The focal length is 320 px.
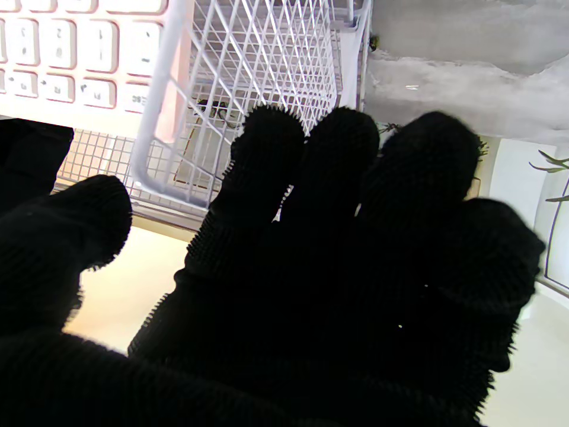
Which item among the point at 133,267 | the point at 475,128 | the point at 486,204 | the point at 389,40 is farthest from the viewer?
the point at 133,267

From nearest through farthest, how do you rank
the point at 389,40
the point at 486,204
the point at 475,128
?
the point at 486,204
the point at 389,40
the point at 475,128

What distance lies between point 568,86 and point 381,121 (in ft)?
0.56

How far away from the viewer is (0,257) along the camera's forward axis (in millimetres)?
55

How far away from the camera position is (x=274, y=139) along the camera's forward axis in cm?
9.1

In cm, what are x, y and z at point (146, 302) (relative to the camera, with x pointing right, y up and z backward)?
(-22.1, -14.2, -49.3)

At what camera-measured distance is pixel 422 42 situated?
0.838 feet

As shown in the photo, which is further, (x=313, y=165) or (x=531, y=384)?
(x=531, y=384)

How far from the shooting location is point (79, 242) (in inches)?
2.70

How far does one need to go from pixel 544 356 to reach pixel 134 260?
0.56 meters

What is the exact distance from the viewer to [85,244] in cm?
7.1

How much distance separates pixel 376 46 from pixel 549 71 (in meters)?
0.12

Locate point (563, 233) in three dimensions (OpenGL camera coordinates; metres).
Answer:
(0.339, -0.026, -0.438)

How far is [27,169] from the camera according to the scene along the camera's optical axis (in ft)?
0.58

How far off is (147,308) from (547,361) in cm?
52.1

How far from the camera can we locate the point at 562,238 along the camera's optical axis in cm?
43.7

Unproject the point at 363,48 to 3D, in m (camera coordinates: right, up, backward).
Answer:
(0.061, 0.131, -0.269)

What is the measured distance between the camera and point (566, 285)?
1.394 ft

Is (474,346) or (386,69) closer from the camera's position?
(474,346)

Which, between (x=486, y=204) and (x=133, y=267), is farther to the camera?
(x=133, y=267)

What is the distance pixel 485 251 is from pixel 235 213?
0.197 feet

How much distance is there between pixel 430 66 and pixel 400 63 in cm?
2.3

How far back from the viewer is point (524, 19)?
0.21 metres
